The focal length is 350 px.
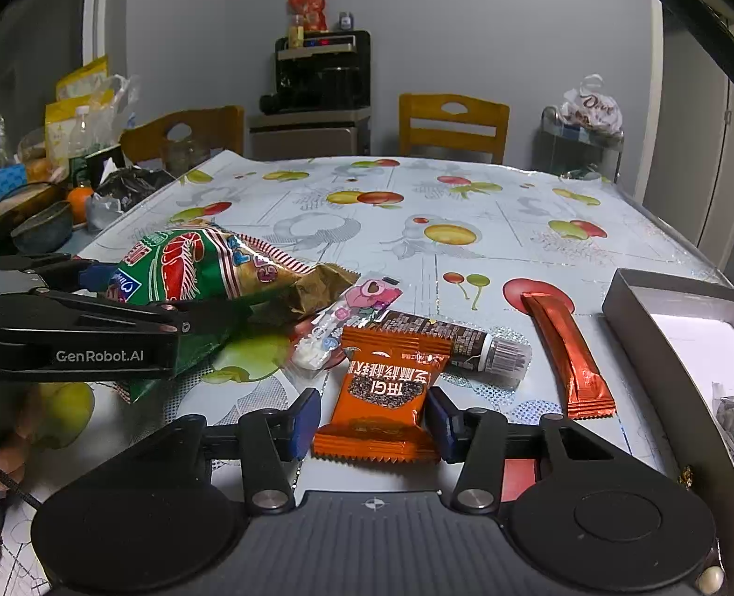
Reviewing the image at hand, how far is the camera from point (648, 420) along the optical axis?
5.70 inches

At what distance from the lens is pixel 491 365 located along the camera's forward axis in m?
0.177

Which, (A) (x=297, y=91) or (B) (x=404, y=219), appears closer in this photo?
(B) (x=404, y=219)

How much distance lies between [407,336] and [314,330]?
66 mm

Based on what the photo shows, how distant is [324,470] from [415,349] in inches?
2.67

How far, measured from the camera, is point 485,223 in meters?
0.382

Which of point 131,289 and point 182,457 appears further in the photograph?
point 131,289

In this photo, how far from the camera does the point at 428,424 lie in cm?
12.2

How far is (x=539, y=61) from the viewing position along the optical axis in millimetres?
1096

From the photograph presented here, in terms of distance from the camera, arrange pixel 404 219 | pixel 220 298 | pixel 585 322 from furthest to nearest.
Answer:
pixel 404 219
pixel 585 322
pixel 220 298

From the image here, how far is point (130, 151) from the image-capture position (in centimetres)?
74.5

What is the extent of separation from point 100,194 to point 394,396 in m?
0.566

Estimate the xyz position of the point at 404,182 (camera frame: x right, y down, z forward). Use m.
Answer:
(0.058, -0.182, 0.523)

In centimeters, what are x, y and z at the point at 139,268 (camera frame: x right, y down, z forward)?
(-12.5, -1.8, 16.2)

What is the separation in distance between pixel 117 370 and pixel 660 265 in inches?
19.31

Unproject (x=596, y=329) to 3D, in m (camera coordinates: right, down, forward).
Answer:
(0.170, 0.021, 0.218)

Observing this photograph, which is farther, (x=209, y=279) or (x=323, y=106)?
(x=323, y=106)

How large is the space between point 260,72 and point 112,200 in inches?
50.05

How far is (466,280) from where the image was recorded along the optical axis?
0.275m

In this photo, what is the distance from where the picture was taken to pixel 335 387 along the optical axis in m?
0.184

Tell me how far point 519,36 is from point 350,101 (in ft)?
2.604

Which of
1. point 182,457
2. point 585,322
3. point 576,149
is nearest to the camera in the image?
point 182,457

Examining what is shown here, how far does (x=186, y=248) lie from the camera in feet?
0.565
